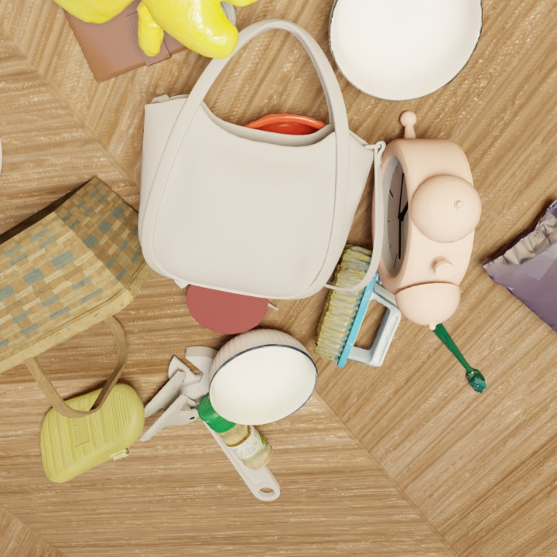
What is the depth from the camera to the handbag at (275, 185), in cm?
59.2
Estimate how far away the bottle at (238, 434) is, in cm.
82.8
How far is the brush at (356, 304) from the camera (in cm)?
72.0
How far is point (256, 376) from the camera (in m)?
0.738
